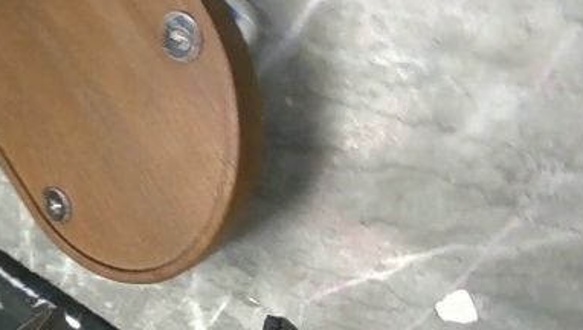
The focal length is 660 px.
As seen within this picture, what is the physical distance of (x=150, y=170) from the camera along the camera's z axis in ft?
0.591

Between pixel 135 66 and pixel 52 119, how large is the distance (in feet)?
0.130

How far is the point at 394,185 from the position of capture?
174 millimetres

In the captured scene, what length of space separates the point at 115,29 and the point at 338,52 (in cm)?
5.8

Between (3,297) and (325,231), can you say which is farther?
(3,297)

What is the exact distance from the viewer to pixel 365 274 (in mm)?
184

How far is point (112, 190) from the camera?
0.623 ft

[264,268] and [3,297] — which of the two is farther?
[3,297]

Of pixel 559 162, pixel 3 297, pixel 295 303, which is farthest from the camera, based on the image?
pixel 3 297

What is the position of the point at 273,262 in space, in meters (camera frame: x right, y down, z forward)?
(-0.006, 0.029, 0.199)

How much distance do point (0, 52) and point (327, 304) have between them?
0.417 feet

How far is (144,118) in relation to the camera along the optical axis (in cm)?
17.7

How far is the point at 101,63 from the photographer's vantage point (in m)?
0.181

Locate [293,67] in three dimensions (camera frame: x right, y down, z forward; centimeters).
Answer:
(0.0, -2.5, 18.2)

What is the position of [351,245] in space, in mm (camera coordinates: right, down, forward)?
(16, 22, 184)

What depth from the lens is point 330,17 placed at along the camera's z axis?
0.569 feet

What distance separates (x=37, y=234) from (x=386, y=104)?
0.524ft

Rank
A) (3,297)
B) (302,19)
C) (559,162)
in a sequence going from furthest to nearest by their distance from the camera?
(3,297) > (302,19) > (559,162)

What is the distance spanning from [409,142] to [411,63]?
0.019m

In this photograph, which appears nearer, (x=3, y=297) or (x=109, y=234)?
(x=109, y=234)

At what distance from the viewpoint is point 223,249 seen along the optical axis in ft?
0.683

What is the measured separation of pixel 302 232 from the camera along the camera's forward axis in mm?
192

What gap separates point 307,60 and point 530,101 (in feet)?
0.181
